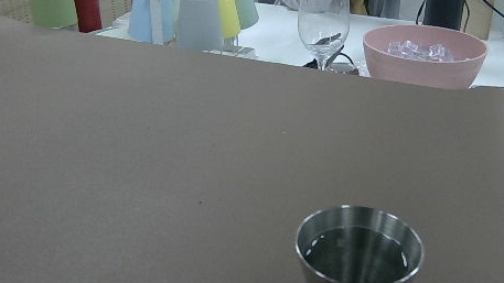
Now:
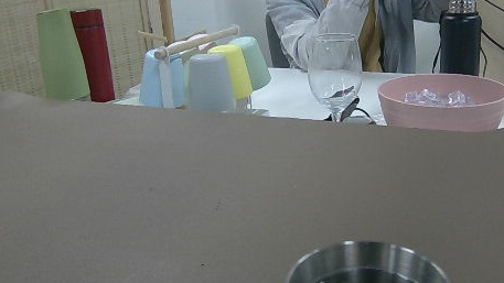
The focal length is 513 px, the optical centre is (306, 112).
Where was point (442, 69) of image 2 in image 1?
[426, 20]
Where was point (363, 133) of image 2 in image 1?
[347, 84]
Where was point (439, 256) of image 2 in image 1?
[411, 205]
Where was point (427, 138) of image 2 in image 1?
[407, 92]
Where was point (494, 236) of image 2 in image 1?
[459, 190]
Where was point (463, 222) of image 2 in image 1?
[433, 176]
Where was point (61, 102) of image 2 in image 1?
[51, 31]
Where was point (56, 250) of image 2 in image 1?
[64, 182]
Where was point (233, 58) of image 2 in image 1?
out of view
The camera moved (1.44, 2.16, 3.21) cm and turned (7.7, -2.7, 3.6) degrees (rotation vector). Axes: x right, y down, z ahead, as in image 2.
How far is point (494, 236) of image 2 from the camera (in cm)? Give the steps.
Same point in image 1: (459, 190)
Lens distortion: small
With the camera's turn undone = (459, 190) rotated by (-7.7, 2.7, -3.6) degrees = (498, 253)
Disparity in y = 253 - 236 = 17 px
Pixels from centre = 253 - 112 = 141 px
Depth = (focal length × move down - pixels from centre × move ahead) / disparity = (513 × 2.16 - 141 × 3.21) / 17 = (1108.08 - 452.61) / 17 = 655.47 / 17 = 38.6 cm
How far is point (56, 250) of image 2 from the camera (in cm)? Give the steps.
Same point in image 1: (64, 182)
Lens distortion: small
With the camera's turn undone = (64, 182) rotated by (-7.7, 2.7, -3.6) degrees = (93, 266)
Disparity in x = 93 - 56 = 37 px
Pixels from centre = 93 - 306 = -213 px
Depth = (focal length × move right - pixels from centre × move ahead) / disparity = (513 × 1.44 - (-213) × 3.21) / 37 = (738.72 - (-683.73)) / 37 = 1422.45 / 37 = 38.4 cm
